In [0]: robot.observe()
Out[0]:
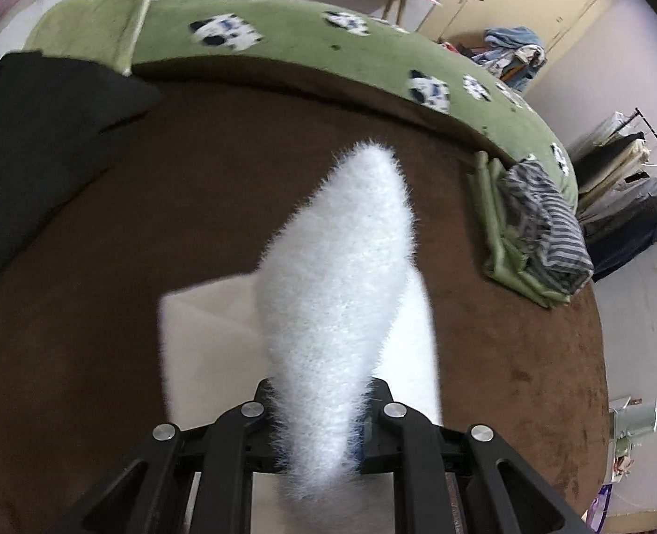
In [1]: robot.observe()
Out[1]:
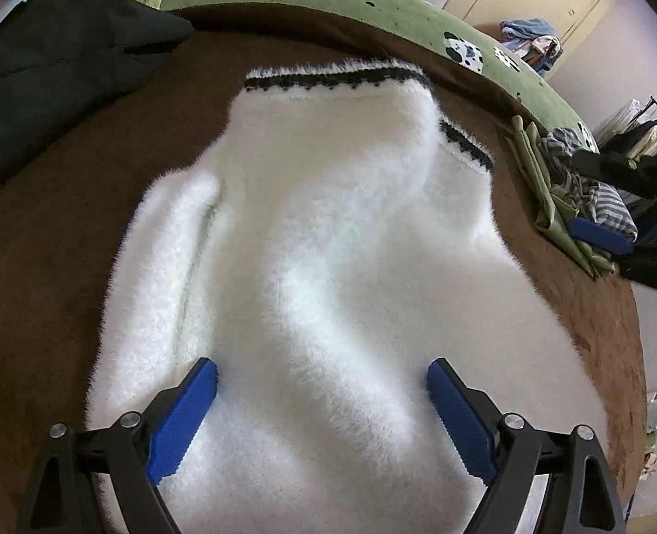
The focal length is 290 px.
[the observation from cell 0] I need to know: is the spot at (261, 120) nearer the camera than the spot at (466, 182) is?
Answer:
yep
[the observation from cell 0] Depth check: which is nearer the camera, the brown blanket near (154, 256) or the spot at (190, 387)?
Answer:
the spot at (190, 387)
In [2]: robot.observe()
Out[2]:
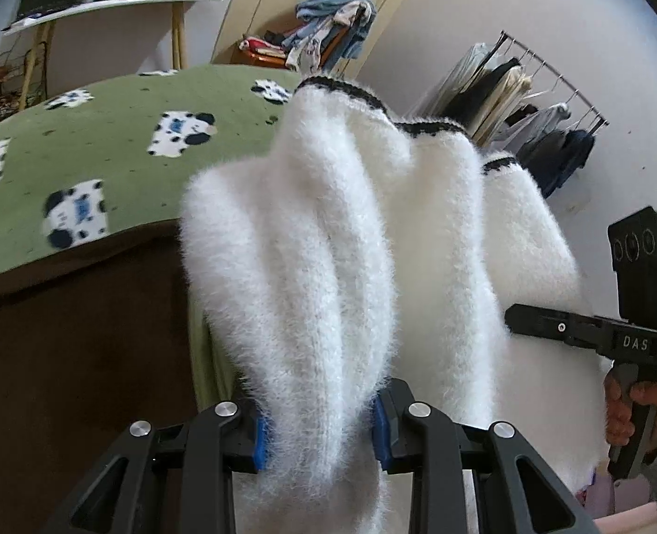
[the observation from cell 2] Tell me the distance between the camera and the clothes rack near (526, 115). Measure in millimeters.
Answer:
775 mm
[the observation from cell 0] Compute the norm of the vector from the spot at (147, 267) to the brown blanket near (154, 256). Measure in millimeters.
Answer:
14 mm
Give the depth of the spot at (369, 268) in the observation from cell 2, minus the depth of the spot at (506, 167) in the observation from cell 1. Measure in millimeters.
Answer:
-304 mm
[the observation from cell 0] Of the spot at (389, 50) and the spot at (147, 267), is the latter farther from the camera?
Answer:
nope
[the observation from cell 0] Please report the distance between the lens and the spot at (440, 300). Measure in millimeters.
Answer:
370 mm
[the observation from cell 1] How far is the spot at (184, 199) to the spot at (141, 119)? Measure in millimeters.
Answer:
172 mm
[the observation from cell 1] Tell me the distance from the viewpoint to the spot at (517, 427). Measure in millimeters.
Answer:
61 mm
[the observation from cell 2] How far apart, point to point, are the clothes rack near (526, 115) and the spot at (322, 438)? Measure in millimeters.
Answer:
1192 mm
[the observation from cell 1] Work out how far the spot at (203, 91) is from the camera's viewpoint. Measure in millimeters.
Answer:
255 mm
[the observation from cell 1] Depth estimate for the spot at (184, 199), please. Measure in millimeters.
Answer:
138 mm
